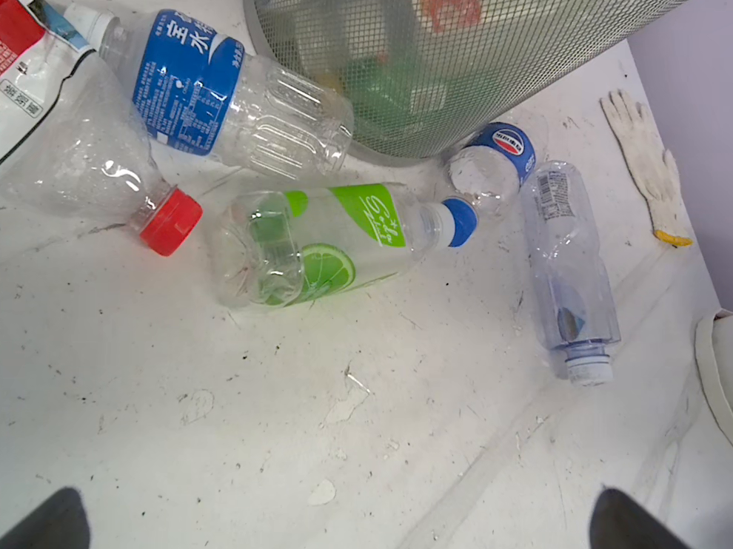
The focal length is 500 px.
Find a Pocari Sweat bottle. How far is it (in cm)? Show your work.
Position in the image: (566, 265)
Endpoints: (553, 162), (588, 385)
Apparent span = √((588 − 553)² + (385 − 162)²) = 226 px
Actual span ≈ 18.5 cm
Distance from the camera = focal length × actual span ÷ apparent span = 500 × 18.5 ÷ 226 = 40.9 cm
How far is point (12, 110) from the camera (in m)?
0.229
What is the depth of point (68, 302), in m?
0.244
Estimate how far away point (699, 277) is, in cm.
64.9
